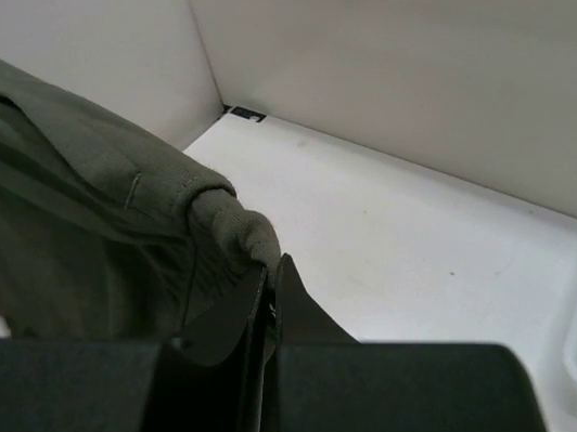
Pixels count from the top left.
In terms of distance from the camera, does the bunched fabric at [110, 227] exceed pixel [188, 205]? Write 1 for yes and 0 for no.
1
